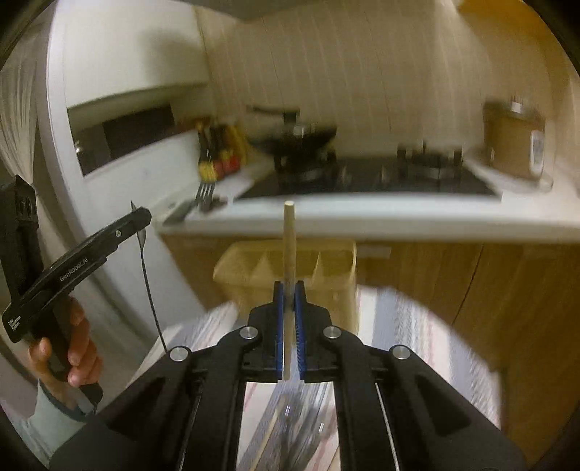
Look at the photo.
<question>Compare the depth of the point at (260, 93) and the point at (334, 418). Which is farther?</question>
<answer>The point at (260, 93).</answer>
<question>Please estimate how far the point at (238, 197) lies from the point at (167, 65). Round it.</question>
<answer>0.73m.</answer>
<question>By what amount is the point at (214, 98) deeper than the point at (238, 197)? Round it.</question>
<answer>0.30m.</answer>
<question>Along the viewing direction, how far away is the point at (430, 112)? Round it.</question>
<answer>0.67m.</answer>
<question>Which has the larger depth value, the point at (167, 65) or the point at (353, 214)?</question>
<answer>The point at (167, 65).</answer>
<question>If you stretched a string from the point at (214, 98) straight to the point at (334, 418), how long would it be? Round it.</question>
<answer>1.28m.</answer>
